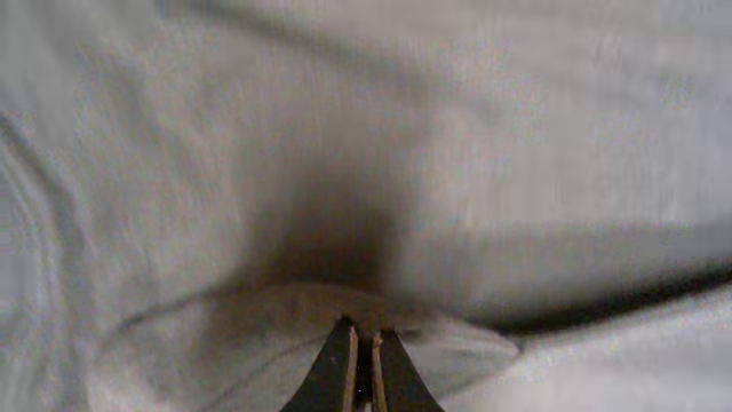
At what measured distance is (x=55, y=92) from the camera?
17.0 cm

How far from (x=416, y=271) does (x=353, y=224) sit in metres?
0.04

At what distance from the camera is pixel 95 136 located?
0.17m

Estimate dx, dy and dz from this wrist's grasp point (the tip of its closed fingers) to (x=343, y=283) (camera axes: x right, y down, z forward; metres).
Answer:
(-0.010, 0.002, 0.078)

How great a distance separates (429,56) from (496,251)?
0.09m

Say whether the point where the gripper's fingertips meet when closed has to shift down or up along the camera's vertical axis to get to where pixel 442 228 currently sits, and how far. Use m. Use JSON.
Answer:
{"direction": "up", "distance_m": 0.024}

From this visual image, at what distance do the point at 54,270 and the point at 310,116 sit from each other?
0.14 metres

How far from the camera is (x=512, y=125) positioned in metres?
0.17

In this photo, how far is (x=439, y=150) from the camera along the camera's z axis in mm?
167

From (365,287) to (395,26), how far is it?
0.387ft

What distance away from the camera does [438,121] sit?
16.6 cm

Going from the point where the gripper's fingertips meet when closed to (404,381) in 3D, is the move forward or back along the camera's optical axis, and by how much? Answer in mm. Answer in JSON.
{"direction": "back", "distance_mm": 33}

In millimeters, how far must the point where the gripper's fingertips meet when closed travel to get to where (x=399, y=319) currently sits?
76

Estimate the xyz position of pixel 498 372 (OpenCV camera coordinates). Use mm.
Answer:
(61, 77, 171)

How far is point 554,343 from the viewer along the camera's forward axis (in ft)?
0.56

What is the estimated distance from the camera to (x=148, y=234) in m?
0.17

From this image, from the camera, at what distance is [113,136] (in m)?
0.17

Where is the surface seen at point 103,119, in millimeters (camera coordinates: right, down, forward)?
(-122, -41, 170)

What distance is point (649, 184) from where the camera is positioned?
0.17 meters

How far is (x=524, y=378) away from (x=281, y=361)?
113 mm

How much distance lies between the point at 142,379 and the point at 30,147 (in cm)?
12.2

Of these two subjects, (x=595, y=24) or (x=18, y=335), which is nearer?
(x=595, y=24)

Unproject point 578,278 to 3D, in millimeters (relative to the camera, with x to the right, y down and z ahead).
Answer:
(98, 33, 171)
